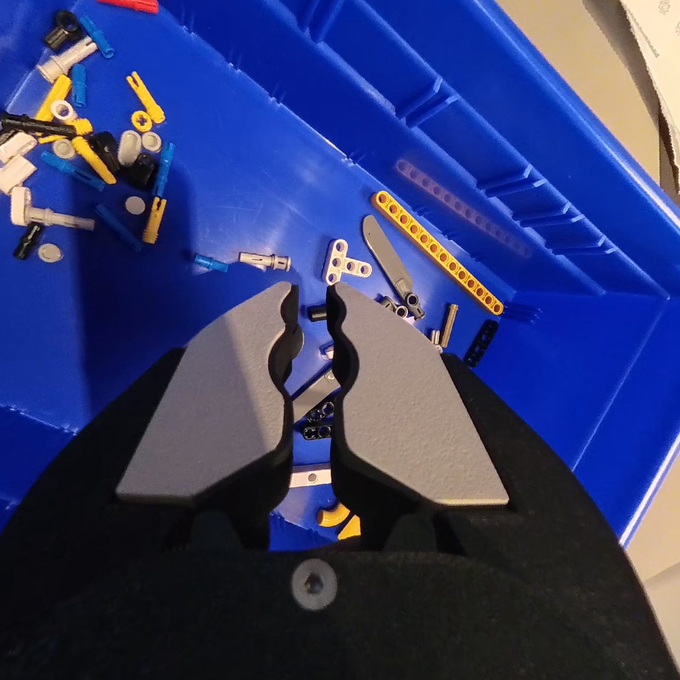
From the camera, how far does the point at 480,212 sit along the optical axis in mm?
184

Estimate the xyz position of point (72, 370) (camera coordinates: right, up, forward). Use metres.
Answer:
(-0.121, -0.012, 0.169)

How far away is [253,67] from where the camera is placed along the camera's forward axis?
0.16 meters

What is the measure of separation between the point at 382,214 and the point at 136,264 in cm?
12.4

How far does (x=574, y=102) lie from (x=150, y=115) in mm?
158

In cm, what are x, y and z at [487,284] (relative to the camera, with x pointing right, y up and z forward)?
(8.7, 3.6, 23.9)

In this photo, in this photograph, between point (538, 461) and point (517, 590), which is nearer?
point (517, 590)

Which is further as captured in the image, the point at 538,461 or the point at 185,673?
the point at 538,461

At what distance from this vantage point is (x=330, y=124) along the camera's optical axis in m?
0.17

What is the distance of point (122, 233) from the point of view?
0.524ft

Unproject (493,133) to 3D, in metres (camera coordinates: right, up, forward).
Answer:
(0.053, 0.074, 0.136)

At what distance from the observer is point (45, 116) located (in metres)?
0.14

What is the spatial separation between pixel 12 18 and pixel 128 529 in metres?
0.17

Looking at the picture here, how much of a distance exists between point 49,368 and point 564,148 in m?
0.22

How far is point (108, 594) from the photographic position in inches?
1.93

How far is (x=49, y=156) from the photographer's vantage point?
0.14 meters

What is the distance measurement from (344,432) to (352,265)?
0.449 ft

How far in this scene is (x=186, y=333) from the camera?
183 mm

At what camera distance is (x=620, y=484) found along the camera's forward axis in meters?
0.17
